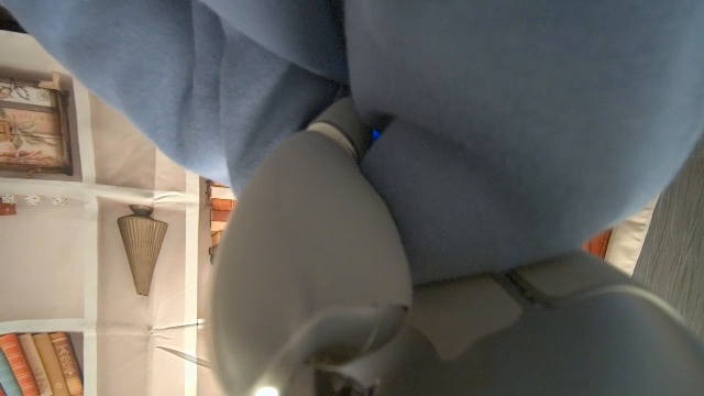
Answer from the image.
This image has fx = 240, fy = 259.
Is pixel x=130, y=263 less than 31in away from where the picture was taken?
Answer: Yes.
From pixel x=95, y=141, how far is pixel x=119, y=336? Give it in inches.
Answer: 11.4in.
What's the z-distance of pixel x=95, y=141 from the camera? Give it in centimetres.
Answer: 36.9cm.
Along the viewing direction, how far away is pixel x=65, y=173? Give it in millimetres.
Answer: 369mm.
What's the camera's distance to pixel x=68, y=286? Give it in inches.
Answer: 15.2in.
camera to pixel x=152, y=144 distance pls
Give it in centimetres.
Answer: 37.6cm.
